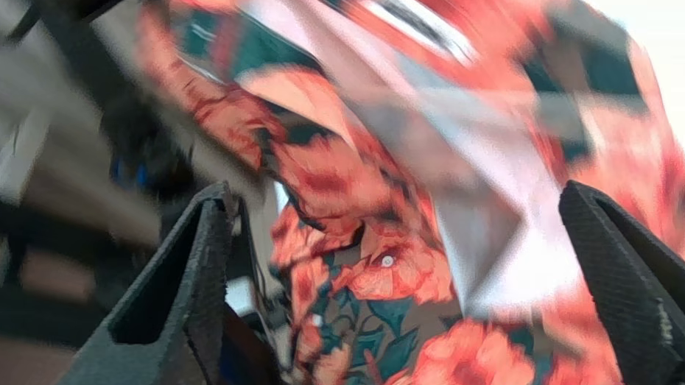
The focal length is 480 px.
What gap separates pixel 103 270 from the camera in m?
0.395

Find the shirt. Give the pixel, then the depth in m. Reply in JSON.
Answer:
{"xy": [409, 358], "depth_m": 0.437}

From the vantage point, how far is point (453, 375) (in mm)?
400

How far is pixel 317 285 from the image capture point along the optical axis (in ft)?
1.883

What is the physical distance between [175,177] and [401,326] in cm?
37.6

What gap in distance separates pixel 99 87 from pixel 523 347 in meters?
0.534

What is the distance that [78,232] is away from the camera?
388 mm

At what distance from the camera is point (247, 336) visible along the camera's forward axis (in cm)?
55.1

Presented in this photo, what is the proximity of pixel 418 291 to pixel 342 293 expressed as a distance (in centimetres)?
9.7

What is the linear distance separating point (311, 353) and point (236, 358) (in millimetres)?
83

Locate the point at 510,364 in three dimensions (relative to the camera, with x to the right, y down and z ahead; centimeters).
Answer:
(13.7, 14.1, 37.2)

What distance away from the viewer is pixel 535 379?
0.353 m

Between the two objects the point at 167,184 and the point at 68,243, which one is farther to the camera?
the point at 167,184

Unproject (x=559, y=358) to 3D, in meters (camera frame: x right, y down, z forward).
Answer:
(0.168, 0.129, 0.350)

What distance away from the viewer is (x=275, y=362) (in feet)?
1.962

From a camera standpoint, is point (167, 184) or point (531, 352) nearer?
point (531, 352)

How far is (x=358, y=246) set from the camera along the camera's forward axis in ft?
1.827
